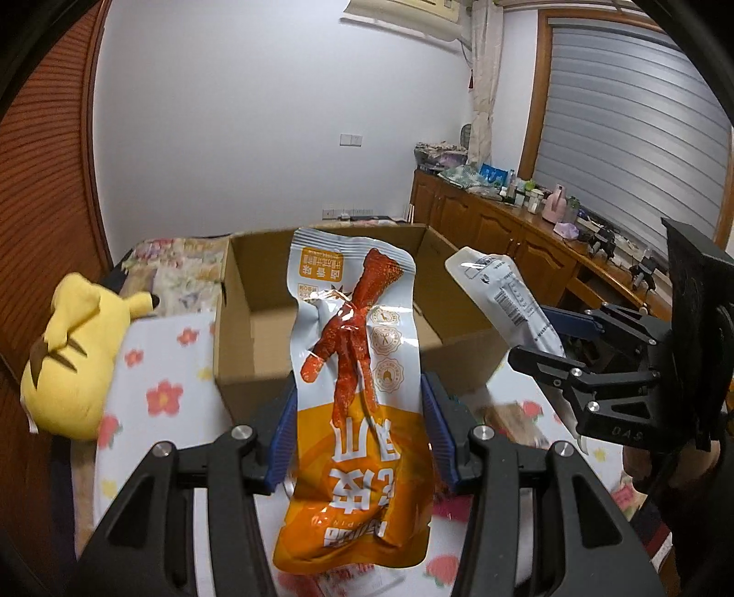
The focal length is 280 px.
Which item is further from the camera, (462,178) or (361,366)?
(462,178)

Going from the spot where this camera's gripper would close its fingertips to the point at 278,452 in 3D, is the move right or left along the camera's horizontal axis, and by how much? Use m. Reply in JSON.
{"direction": "left", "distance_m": 0.027}

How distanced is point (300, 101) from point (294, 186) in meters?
0.644

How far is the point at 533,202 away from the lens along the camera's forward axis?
4.763 feet

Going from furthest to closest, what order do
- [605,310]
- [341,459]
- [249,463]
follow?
[605,310] > [341,459] > [249,463]

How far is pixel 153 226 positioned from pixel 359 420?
2.246 metres

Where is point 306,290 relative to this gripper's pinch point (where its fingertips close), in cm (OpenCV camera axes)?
(-2.8, -4.2, 0.3)

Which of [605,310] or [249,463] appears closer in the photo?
[249,463]

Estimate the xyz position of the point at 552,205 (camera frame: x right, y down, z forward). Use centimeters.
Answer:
(109.0, -57.4, 129.8)

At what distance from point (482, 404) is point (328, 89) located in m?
2.057

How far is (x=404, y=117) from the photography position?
6.022ft

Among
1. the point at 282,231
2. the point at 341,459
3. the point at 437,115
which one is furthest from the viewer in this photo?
the point at 437,115

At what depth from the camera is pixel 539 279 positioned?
1264 millimetres

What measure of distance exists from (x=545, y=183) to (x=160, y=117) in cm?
263.5

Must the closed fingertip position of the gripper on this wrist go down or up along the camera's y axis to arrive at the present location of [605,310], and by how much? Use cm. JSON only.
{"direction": "up", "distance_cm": 3.0}

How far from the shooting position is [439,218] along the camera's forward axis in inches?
78.36

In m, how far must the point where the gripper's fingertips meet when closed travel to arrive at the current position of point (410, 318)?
0.037

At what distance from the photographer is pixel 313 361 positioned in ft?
0.385

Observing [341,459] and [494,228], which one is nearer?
[341,459]

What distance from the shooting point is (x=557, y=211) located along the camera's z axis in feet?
4.208

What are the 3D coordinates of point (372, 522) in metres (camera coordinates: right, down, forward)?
(0.003, 0.090, 0.090)

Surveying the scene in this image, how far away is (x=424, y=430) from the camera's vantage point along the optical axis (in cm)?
10.8

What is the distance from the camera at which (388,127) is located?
72.91 inches

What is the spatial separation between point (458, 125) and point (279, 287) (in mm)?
2400

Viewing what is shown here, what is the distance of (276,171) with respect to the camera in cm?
177.7

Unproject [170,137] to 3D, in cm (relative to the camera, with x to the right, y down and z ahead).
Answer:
(-129.4, -111.1, 129.9)

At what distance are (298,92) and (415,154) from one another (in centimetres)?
107.2
